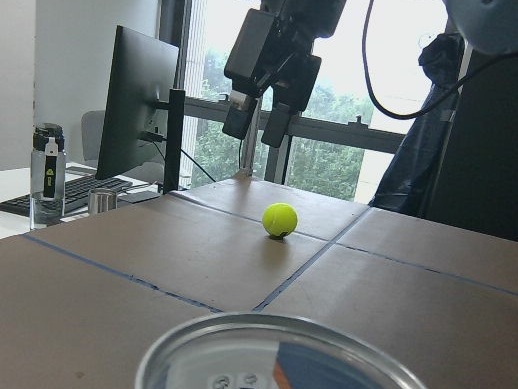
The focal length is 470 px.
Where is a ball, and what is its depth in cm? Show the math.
Location: (278, 218)
Edges: (262, 220), (297, 220)
Size in pixels = 297 - 262 = 35 px
True size: about 6.7 cm
Depth = focal length * true size / size in pixels = 470 * 6.7 / 35 = 90.0 cm
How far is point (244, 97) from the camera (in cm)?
41.1
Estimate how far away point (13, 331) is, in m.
0.485
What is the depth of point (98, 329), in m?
0.513
